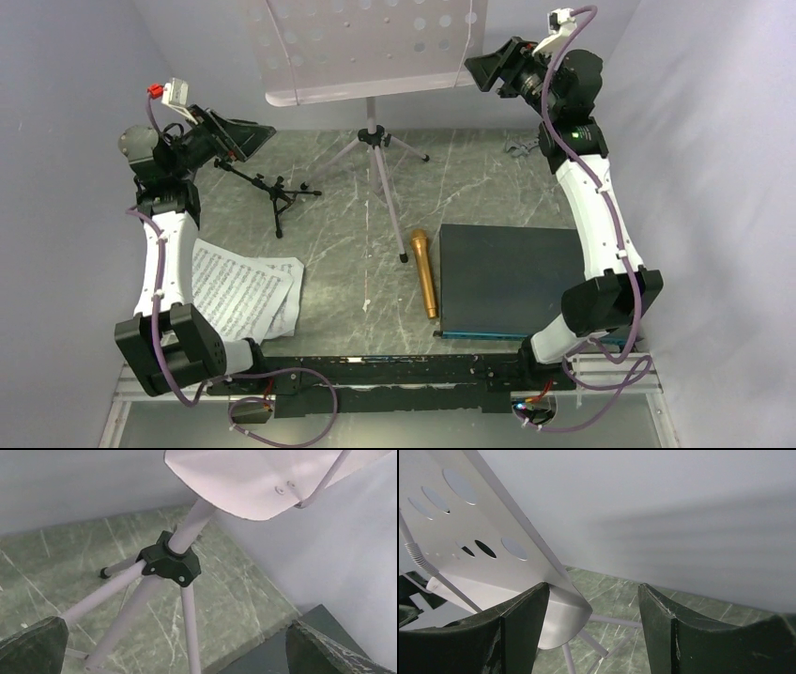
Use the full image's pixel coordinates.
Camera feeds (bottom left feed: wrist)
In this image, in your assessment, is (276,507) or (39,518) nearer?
(276,507)

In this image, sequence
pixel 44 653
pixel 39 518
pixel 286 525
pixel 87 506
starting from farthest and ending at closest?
1. pixel 286 525
2. pixel 87 506
3. pixel 39 518
4. pixel 44 653

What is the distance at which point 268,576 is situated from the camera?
106.1 cm

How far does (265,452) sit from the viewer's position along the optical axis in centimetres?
28.6

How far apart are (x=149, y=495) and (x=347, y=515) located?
44.9 cm

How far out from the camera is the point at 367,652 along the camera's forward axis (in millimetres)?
949

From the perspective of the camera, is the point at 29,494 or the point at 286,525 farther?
the point at 286,525

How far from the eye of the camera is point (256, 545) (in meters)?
1.06

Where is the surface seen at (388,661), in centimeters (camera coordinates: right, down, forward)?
(44.3, 23.3, 92.5)

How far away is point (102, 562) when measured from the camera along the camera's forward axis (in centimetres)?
72.2

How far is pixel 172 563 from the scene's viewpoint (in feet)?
1.26

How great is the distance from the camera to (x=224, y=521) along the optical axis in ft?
3.59

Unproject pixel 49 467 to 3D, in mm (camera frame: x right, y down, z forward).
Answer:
(-230, -145, 615)

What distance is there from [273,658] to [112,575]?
0.33 metres

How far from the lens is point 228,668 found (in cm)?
64.5

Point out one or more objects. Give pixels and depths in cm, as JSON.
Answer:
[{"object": "tripod hub", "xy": [170, 560], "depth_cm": 38.3}]

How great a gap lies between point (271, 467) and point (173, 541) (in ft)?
0.44

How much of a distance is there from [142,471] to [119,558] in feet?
0.60
